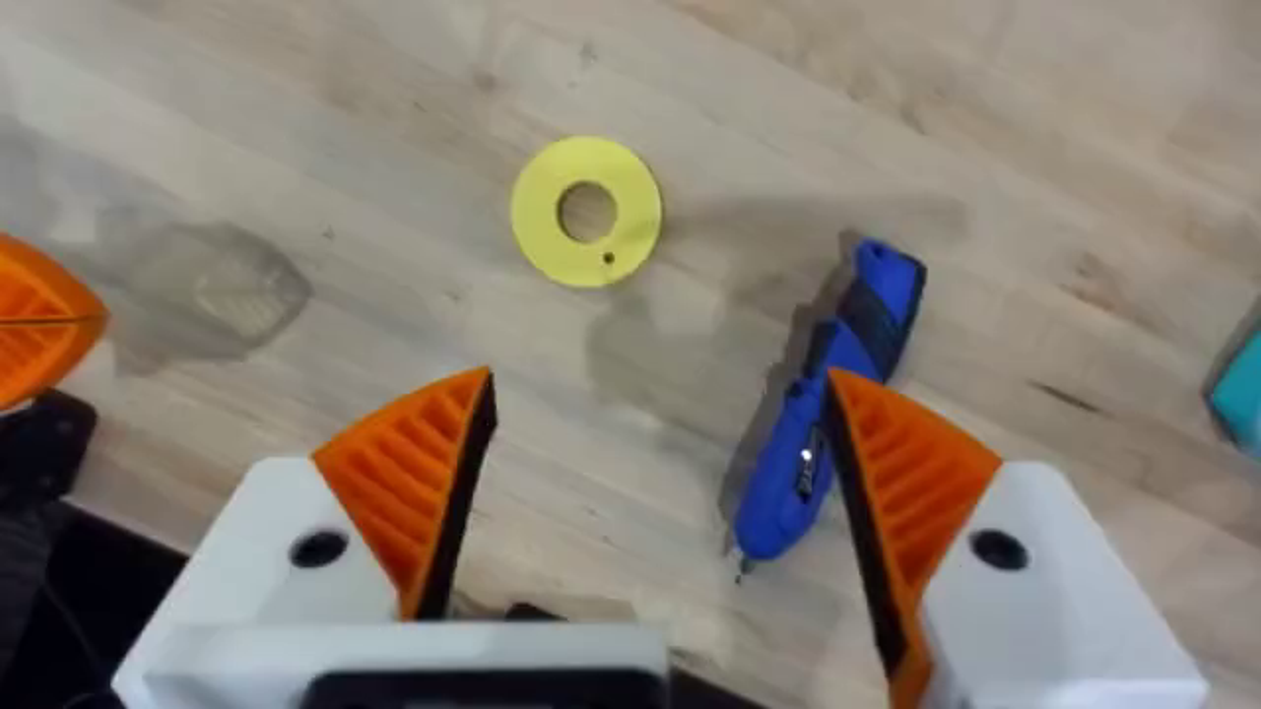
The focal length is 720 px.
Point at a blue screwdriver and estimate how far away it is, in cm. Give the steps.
Position in the image: (860, 335)
Edge pixels: (737, 577), (903, 253)
Apparent size = sqrt((903 - 737)^2 + (577 - 253)^2) = 364 px
Physical size: about 22.6 cm
Distance = focal length * physical size / apparent size = 720 * 22.6 / 364 = 44.7 cm
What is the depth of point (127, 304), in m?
0.456
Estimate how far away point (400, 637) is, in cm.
12.5
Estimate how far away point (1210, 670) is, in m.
0.486
